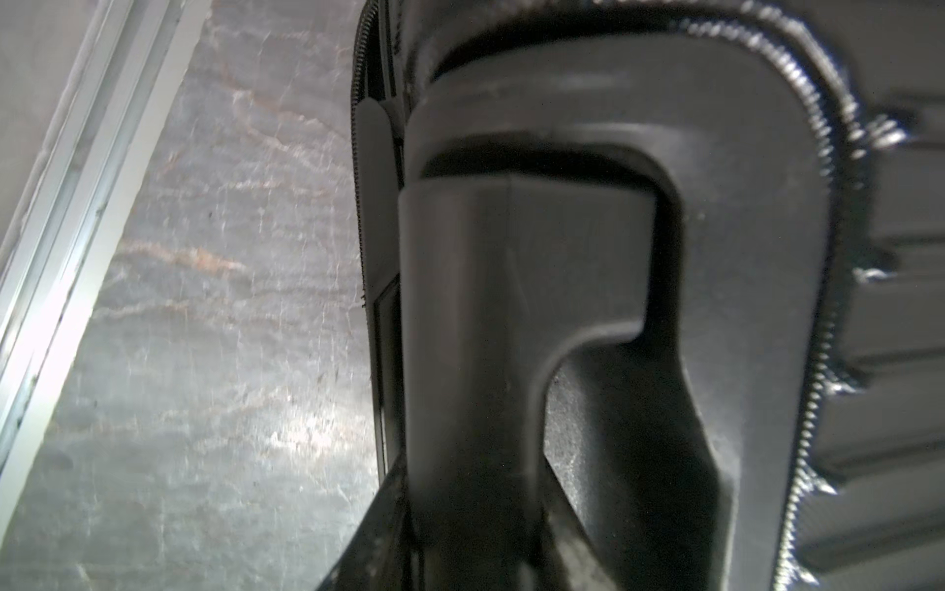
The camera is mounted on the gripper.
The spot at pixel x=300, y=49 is 0.0 cm above the floor.
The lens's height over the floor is 24.5 cm.
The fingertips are 15.8 cm off the floor.
